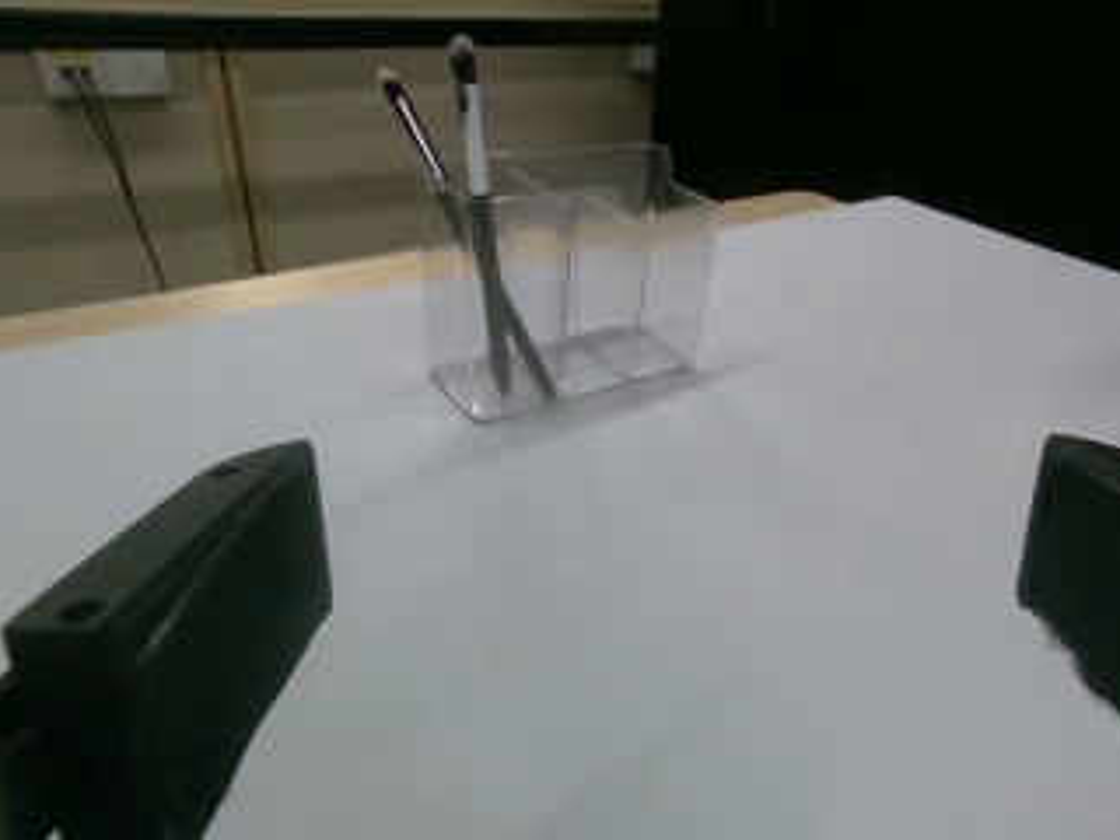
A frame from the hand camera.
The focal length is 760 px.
1. Can you estimate how wide the organizer actually is (m)?
approx. 0.133 meters
2. The organizer is how far from the camera (m)?
approx. 0.313 meters
